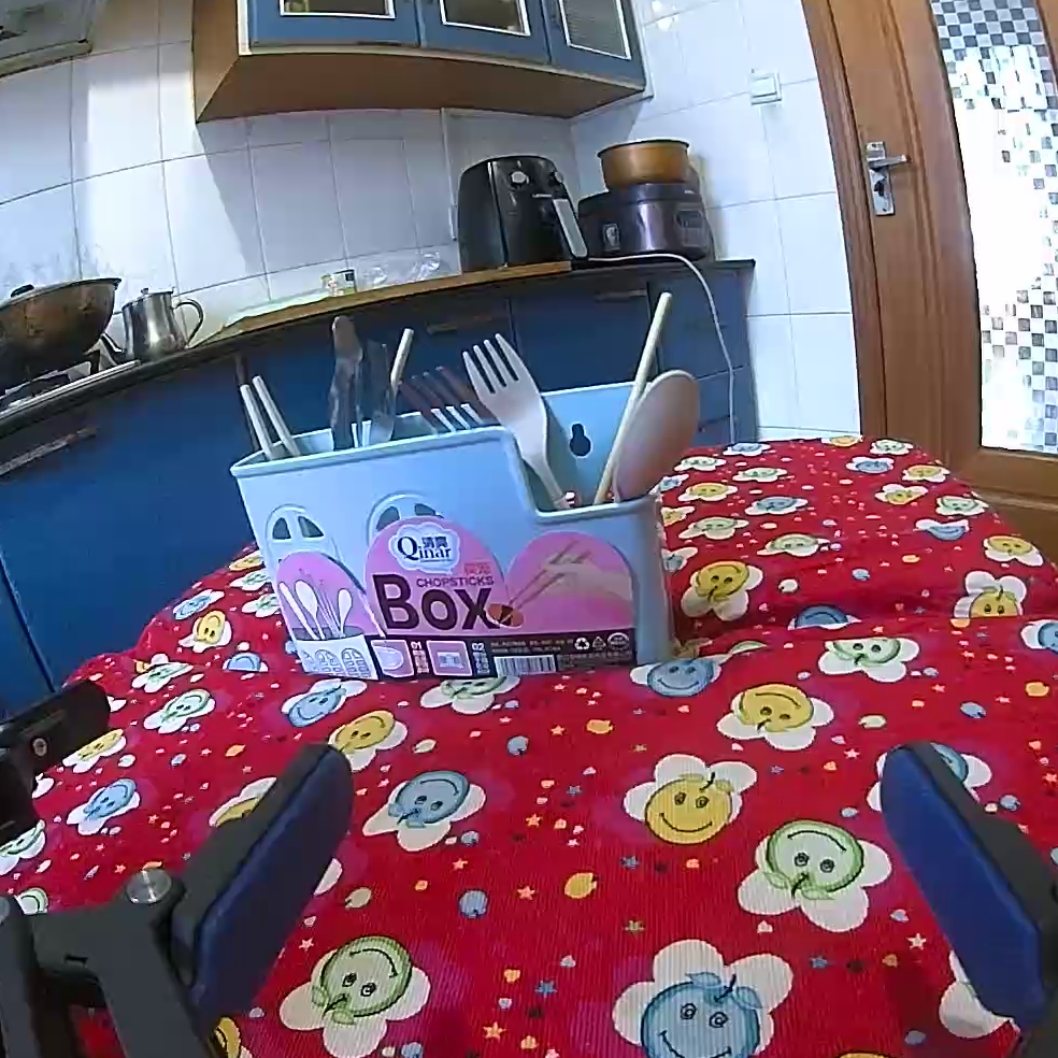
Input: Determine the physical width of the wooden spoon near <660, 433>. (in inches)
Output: About 0.9 in
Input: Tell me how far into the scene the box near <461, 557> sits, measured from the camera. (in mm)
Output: About 260 mm
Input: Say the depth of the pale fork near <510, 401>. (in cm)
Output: About 29.4 cm
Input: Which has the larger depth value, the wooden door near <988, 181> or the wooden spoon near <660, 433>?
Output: The wooden door
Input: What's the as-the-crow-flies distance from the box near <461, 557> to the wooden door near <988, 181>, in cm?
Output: About 144.4 cm
